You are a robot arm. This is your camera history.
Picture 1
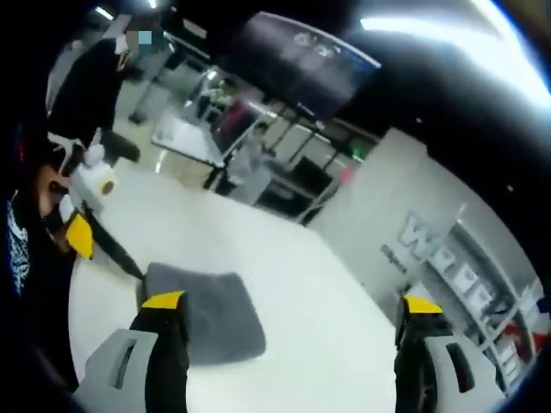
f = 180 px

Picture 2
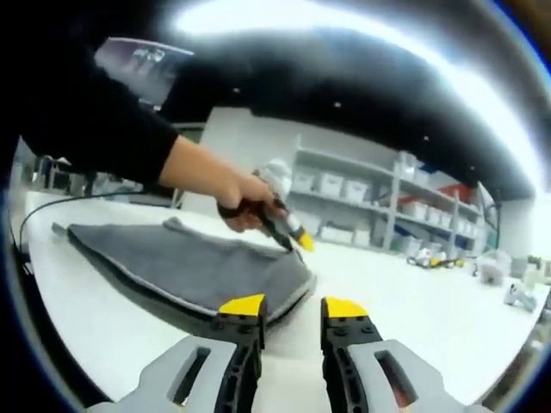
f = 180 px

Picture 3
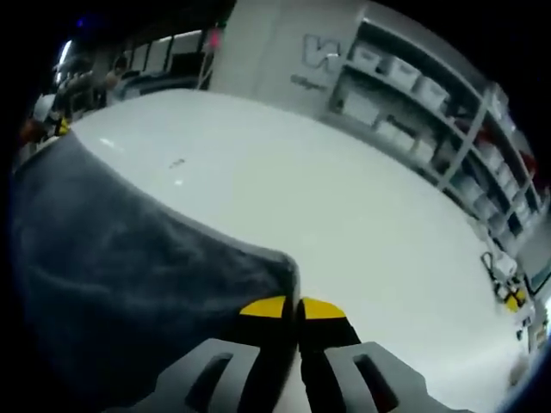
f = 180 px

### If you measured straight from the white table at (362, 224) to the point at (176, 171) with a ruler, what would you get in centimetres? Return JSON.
{"answer_cm": 24}

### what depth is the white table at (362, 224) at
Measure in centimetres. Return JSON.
{"answer_cm": 22}

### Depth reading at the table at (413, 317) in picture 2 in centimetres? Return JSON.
{"answer_cm": 17}

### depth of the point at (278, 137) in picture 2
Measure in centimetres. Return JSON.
{"answer_cm": 323}

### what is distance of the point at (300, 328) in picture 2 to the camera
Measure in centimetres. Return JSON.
{"answer_cm": 14}

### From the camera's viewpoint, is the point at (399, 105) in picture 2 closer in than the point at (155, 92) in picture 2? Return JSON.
{"answer": false}

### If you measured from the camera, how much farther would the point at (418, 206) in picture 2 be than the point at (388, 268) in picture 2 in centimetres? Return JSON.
{"answer_cm": 193}

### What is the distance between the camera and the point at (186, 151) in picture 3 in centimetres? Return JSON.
{"answer_cm": 23}

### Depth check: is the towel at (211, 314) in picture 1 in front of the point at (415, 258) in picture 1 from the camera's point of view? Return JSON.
{"answer": true}

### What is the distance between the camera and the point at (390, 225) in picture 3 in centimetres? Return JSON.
{"answer_cm": 24}

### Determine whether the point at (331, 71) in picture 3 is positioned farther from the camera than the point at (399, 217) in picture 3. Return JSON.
{"answer": true}

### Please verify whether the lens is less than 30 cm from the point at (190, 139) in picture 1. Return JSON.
{"answer": false}

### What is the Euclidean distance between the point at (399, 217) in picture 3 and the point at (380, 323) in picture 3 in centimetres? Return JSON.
{"answer_cm": 20}

